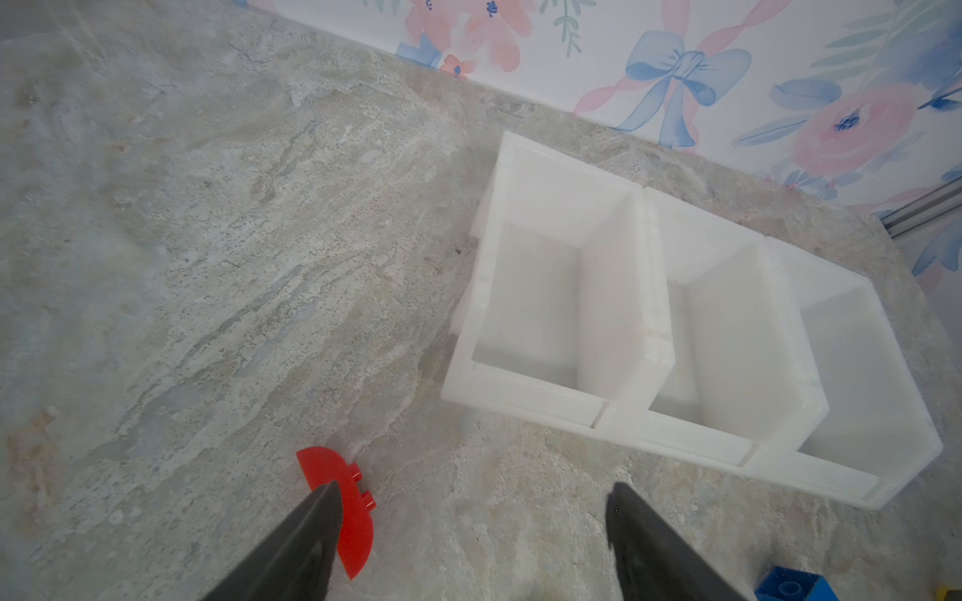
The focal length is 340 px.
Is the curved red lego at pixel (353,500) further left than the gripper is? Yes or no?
Yes

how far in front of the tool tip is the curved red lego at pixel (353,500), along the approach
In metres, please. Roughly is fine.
About 0.05 m

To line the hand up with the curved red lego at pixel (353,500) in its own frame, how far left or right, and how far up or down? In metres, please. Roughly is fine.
Left: 0.06 m and down: 0.07 m

